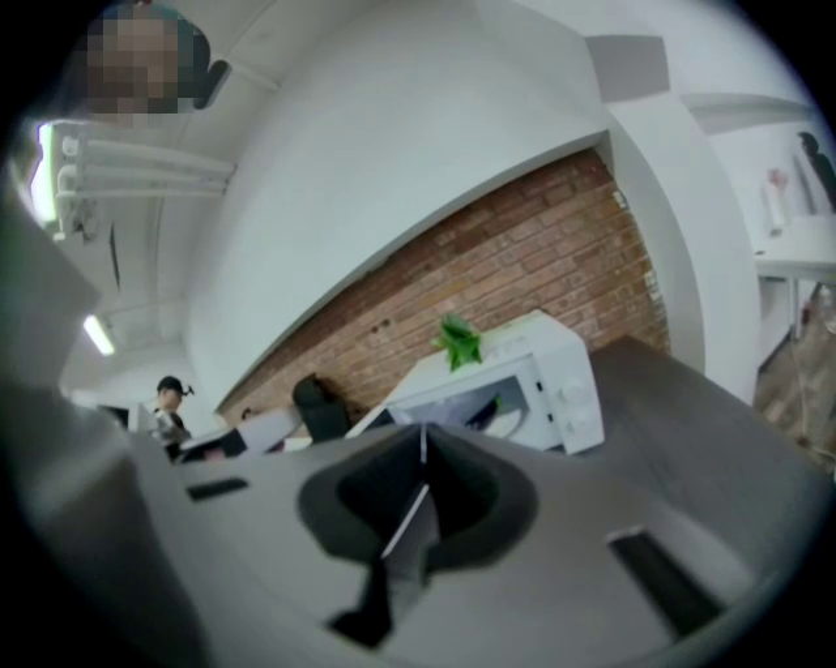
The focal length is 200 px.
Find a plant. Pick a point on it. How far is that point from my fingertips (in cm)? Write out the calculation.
Where the fingertips would meet: pixel (409, 423), depth ≈ 10.7 cm
Plant: pixel (460, 339), depth ≈ 42.9 cm
Ahead = object depth - fingertip depth = 42.9 - 10.7 = 32.2 cm
Right of the fingertips ≈ 9.3 cm
Down from the fingertips ≈ -3.3 cm
Distance = sqrt(ahead^2 + right^2 + down^2) = sqrt(32.2^2 + 9.3^2 + (-3.3)^2) = 33.7 cm
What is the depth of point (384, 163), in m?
0.553
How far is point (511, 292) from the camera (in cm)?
64.3
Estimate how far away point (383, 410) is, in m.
0.424
